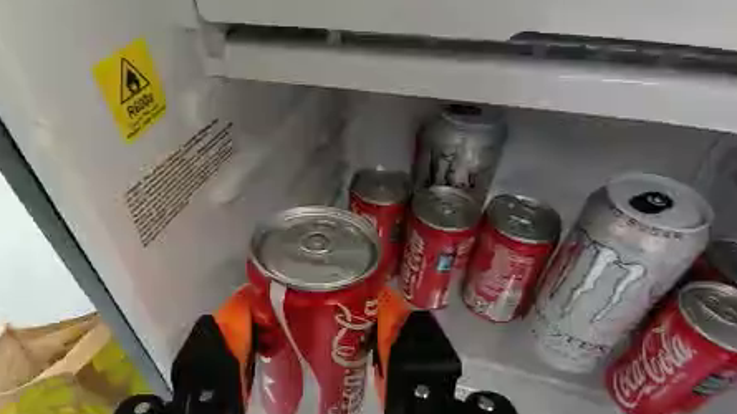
| max dimension of the small red soda can near (517, 237) | 4 in. |
| estimated depth of the yellow-brown paper bag near (53, 381) | 20 in. |
